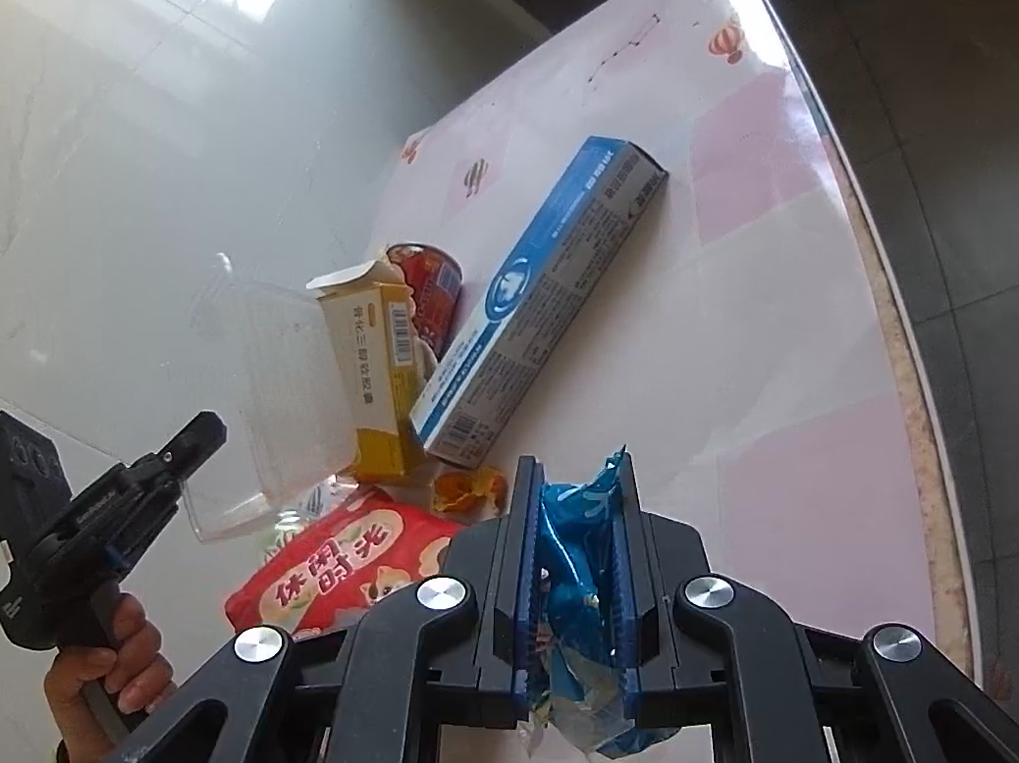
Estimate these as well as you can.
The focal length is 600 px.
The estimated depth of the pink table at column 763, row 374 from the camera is 22 cm.
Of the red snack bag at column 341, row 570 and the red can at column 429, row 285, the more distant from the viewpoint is the red can.
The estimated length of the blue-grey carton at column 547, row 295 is 20 cm.
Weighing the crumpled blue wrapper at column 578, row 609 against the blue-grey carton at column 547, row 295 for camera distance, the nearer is the crumpled blue wrapper.
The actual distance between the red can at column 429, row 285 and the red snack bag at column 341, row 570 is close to 21 cm.
